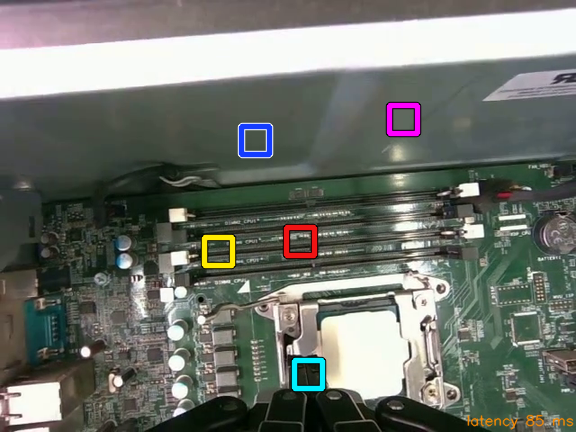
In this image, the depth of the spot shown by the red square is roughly one hundred eighty-five millimetres.
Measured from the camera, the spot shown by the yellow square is one hundred eighty-three millimetres away.
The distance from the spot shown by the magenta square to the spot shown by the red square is ninety-five millimetres.
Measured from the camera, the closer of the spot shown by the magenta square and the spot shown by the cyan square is the spot shown by the magenta square.
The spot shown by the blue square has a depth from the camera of one hundred seventeen millimetres.
